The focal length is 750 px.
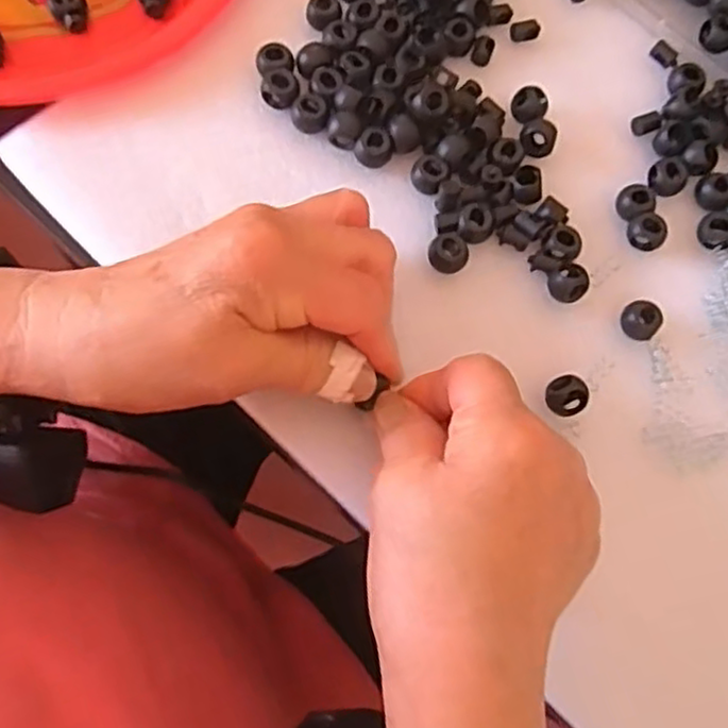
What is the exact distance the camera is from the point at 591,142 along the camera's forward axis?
0.362 metres

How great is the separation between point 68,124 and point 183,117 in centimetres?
5.0

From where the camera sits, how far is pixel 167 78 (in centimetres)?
34.0

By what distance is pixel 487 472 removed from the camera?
0.729ft

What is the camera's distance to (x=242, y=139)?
344mm

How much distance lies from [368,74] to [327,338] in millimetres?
143

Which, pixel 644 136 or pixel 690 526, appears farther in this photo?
pixel 644 136

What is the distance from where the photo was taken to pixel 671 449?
314 millimetres

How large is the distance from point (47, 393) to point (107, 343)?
0.032 metres

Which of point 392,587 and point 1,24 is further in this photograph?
point 1,24

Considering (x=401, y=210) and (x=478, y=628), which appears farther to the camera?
(x=401, y=210)

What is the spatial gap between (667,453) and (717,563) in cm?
4.8

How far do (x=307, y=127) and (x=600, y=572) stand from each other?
235mm

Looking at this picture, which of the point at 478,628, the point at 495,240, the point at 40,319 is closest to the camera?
the point at 478,628

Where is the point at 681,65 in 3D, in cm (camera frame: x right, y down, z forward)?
(16.0, -15.0, 37.1)

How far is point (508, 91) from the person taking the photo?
36.2 centimetres

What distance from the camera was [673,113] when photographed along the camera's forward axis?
0.356 metres

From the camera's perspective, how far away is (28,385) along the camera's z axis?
0.257 m

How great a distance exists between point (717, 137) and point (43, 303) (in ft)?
1.002

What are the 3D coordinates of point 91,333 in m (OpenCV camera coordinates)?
(-0.089, -0.010, 0.247)

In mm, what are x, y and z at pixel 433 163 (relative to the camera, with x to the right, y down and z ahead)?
(32, -92, 339)

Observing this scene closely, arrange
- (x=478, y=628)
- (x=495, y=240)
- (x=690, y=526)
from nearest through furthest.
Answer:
(x=478, y=628), (x=690, y=526), (x=495, y=240)

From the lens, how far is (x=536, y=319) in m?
0.332
